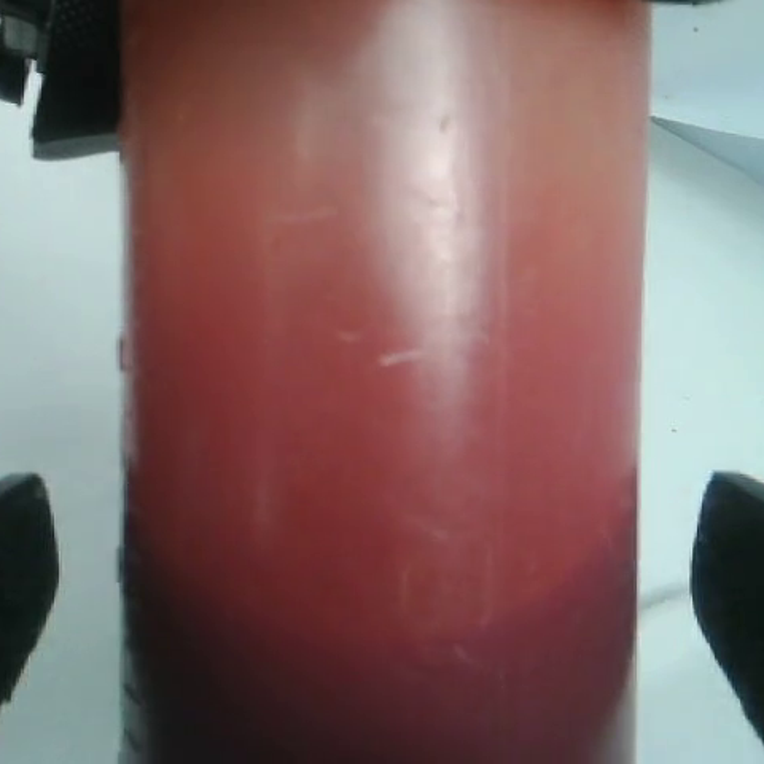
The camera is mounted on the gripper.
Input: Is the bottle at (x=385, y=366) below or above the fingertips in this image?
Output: Above
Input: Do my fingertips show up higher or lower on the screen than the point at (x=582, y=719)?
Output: Higher
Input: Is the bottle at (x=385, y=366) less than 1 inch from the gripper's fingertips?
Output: No
